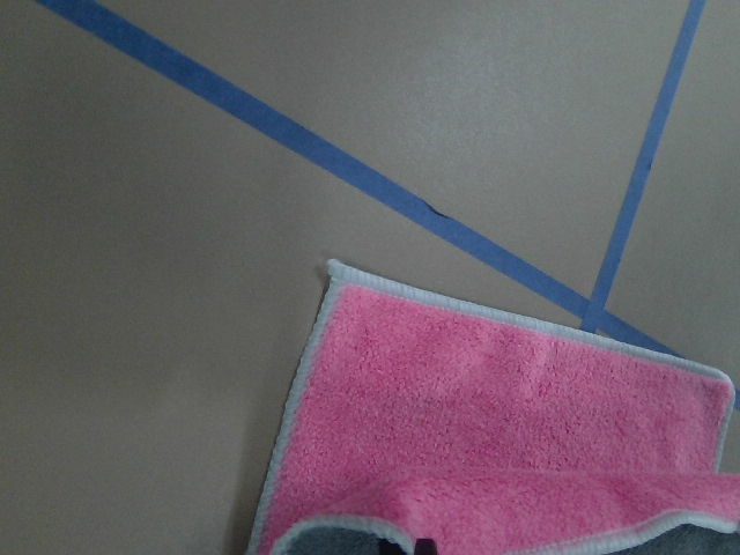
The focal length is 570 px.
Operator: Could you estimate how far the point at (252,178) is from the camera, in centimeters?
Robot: 20.5 cm
